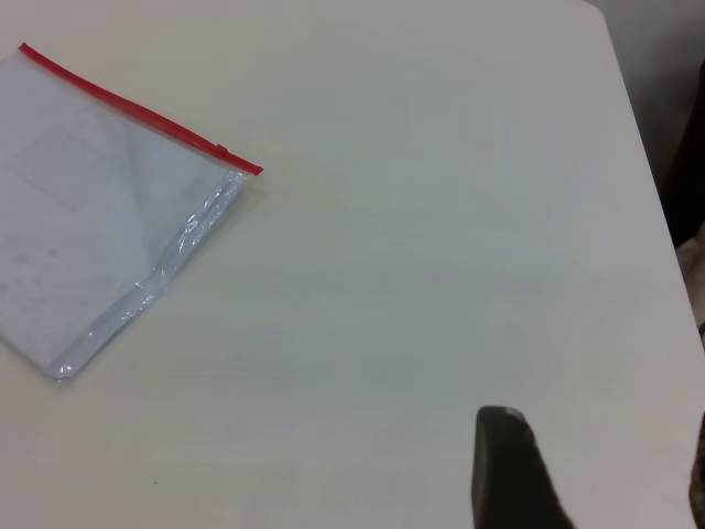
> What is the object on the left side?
It is a clear plastic zip bag.
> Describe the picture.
A clear plastic bag with a red zipper lies on a white tabletop, with dark gripper parts showing at the lower right.
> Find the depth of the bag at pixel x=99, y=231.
56.1 cm
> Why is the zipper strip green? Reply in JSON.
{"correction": "The zipper strip is red, not green."}
